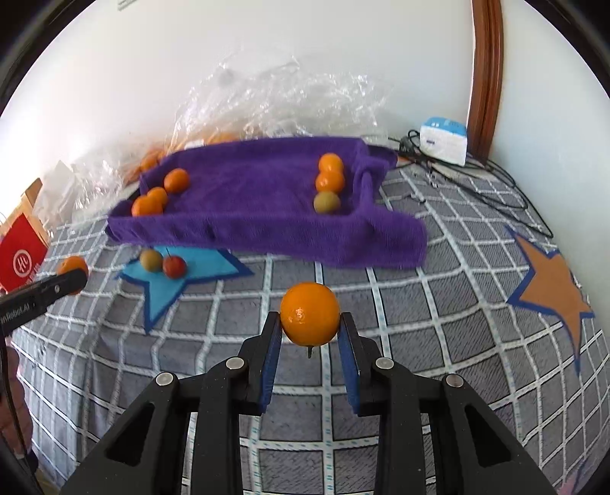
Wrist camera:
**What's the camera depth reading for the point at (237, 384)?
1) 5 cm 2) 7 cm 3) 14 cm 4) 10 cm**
2

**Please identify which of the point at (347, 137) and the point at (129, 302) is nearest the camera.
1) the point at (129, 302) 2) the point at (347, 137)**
1

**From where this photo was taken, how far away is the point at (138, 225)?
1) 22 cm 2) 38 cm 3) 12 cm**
1

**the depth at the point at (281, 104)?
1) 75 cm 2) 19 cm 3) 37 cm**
3

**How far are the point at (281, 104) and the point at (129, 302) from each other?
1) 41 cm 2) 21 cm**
1

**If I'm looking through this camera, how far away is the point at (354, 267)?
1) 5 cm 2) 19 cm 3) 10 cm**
2

